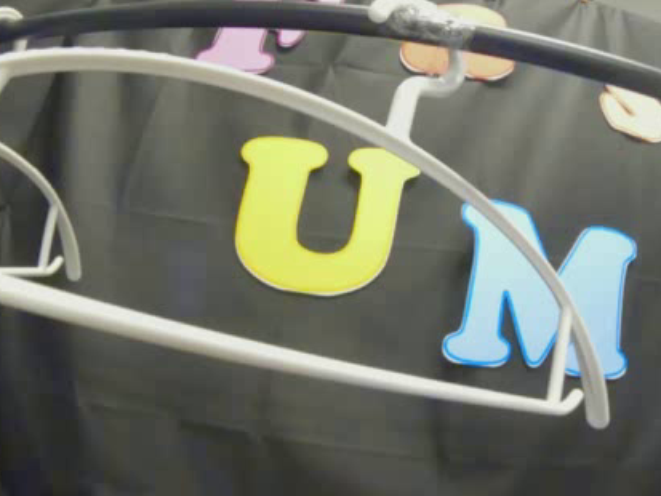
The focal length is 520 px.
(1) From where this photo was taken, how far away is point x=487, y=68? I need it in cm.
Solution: Around 94 cm.
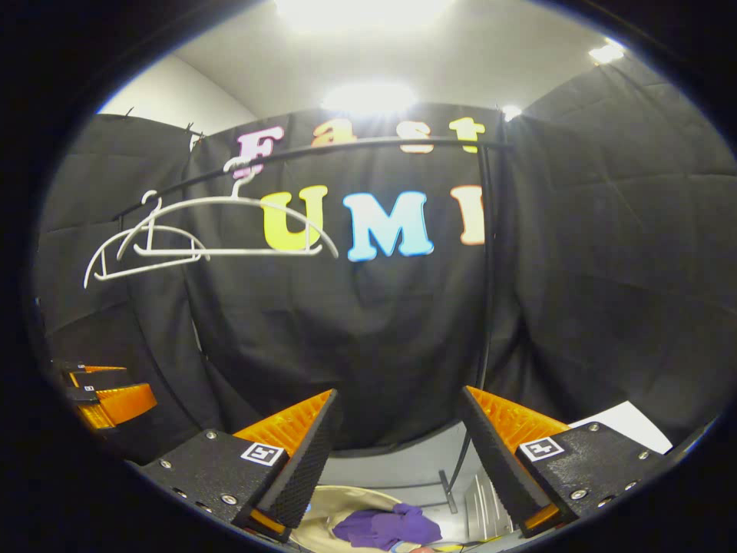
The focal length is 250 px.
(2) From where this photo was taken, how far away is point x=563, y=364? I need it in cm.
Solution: Around 65 cm.
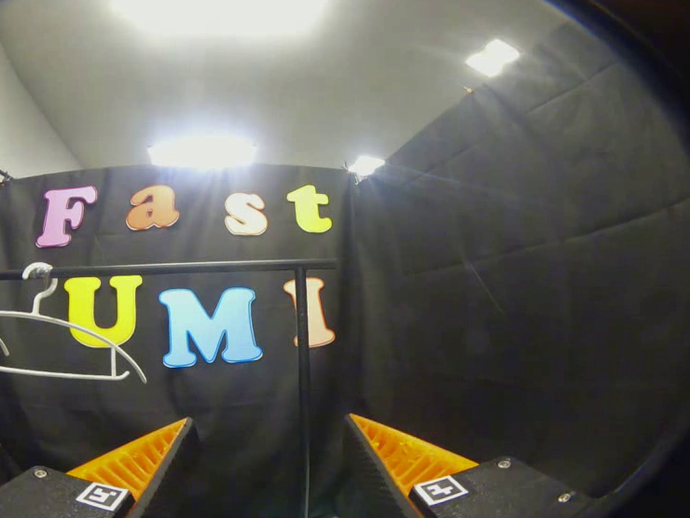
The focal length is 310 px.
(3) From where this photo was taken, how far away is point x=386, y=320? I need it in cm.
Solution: Around 114 cm.
